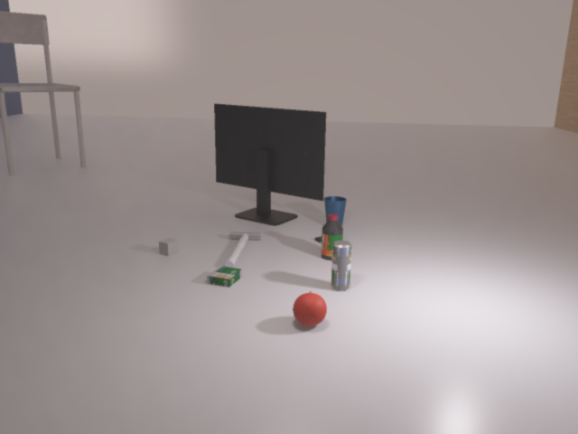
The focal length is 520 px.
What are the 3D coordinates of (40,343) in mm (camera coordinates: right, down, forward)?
(-544, 276, 1170)

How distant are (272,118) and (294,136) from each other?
122 mm

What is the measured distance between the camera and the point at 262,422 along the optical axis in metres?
0.911

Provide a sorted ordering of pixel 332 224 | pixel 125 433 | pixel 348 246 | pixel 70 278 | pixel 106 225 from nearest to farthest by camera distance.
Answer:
pixel 125 433
pixel 348 246
pixel 70 278
pixel 332 224
pixel 106 225

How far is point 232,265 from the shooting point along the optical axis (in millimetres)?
1593

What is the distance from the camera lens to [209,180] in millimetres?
2812

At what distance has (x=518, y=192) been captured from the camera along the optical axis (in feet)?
8.715

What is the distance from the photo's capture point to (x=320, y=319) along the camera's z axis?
1.224 meters

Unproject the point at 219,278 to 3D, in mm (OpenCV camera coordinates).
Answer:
(-195, 170, 1468)

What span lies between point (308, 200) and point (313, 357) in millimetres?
1367

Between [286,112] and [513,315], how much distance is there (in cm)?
109.2

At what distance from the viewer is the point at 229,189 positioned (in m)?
2.616

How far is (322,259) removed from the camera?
66.40 inches

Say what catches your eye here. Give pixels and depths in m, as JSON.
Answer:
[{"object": "can", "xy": [340, 265], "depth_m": 1.419}, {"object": "bottle", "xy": [330, 236], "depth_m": 1.651}, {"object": "box", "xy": [224, 276], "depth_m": 1.475}, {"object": "hammer", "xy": [240, 245], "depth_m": 1.734}]

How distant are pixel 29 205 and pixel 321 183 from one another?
1266mm

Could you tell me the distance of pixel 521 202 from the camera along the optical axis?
95.92 inches

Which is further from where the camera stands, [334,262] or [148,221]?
[148,221]

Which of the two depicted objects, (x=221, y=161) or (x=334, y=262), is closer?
(x=334, y=262)
